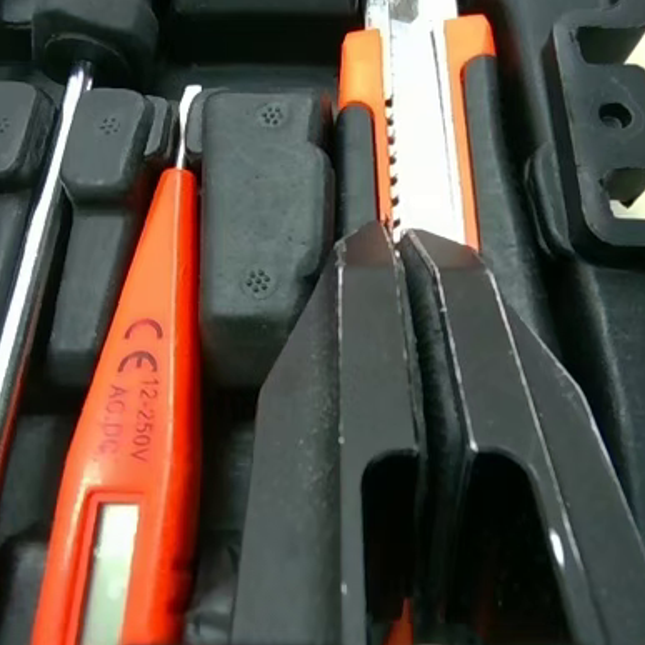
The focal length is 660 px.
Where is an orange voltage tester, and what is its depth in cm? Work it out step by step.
Position in the image: (127, 427)
Edges: (81, 417), (201, 438)
Size in the image = sqrt((201 - 81)^2 + (438 - 417)^2) = 122 px
Physical size: about 1.7 cm
Distance = focal length * physical size / size in the image = 660 * 1.7 / 122 = 9.2 cm
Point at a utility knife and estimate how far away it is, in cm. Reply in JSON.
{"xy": [417, 77], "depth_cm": 12.0}
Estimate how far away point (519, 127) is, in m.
0.12
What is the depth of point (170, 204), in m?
0.11
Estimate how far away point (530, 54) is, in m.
0.12
